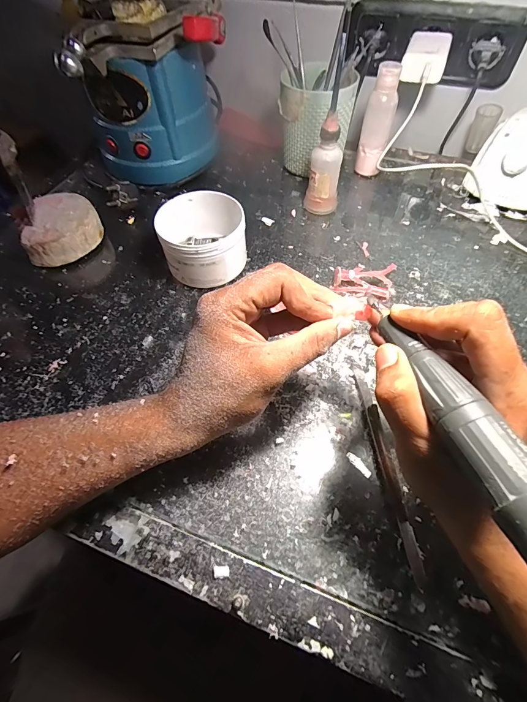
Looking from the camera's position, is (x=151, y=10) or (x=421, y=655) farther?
(x=151, y=10)

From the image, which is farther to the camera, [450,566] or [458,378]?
[450,566]

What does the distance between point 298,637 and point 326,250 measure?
1.193 ft

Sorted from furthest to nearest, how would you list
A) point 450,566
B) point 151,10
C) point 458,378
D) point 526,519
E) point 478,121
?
point 478,121
point 151,10
point 450,566
point 458,378
point 526,519

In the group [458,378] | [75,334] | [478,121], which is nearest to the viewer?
[458,378]

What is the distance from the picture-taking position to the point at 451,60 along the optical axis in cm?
45.5

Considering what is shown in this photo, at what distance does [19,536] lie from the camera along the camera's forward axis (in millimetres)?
218

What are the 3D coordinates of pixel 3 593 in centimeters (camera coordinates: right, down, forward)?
(-63.8, 59.6, 83.6)

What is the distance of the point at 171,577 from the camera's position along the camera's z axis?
23.4 cm

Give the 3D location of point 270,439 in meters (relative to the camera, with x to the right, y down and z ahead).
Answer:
(0.006, 0.074, 0.284)

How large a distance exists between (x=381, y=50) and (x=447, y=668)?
0.667 metres

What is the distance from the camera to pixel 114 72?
379 mm

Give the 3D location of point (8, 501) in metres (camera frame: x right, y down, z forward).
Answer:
(-0.156, 0.092, 0.208)

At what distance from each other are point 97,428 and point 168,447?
0.046 meters

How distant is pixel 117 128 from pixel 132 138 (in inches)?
0.79

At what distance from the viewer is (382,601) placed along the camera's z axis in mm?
225

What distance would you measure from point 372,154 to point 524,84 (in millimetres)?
214

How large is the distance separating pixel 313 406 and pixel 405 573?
0.134 metres

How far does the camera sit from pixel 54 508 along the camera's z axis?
0.715 feet

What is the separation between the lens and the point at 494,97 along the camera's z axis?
472 mm

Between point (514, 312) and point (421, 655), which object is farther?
point (514, 312)

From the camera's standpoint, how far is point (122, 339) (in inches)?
13.54

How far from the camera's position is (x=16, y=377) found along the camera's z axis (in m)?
0.323
